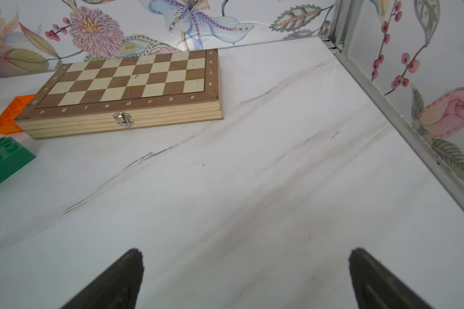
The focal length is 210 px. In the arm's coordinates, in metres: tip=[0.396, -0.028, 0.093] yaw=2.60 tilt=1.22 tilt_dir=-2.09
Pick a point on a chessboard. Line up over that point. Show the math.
Chessboard: at (164, 89)
Where the gripper would land: (246, 296)
Gap right in the picture ≈ -0.100 m
Gap up in the picture ≈ 0.201 m
Picture right, in the arm's axes = (cos(yaw), sin(yaw)) = (cos(2.60), sin(2.60)) = (-0.857, 0.516)
Picture up, in the arm's axes = (-sin(yaw), cos(yaw)) = (-0.516, -0.857)
Move = gap right · picture right + gap up · picture up = -0.100 · (-0.857, 0.516) + 0.201 · (-0.516, -0.857) = (-0.018, -0.224) m
Goal = tip + move = (0.396, -0.028) + (-0.018, -0.224) = (0.378, -0.252) m
Distance to move = √((-0.018)² + (-0.224)²) = 0.225 m
Already lined up (within 0.02 m)? 0.225 ≥ 0.02, so no
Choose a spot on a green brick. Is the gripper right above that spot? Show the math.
Green brick: at (0, 155)
Where the gripper would land: (246, 296)
Gap right in the picture ≈ -0.265 m
Gap up in the picture ≈ 0.120 m
Picture right, in the arm's axes = (cos(yaw), sin(yaw)) = (cos(2.60), sin(2.60)) = (-0.857, 0.516)
Picture up, in the arm's axes = (-sin(yaw), cos(yaw)) = (-0.516, -0.857)
Move = gap right · picture right + gap up · picture up = -0.265 · (-0.857, 0.516) + 0.120 · (-0.516, -0.857) = (0.165, -0.240) m
Goal = tip + move = (0.396, -0.028) + (0.165, -0.240) = (0.561, -0.268) m
Distance to move = √(0.165² + (-0.240)²) = 0.291 m
Lined up (within 0.02 m)? 0.291 ≥ 0.02, so no
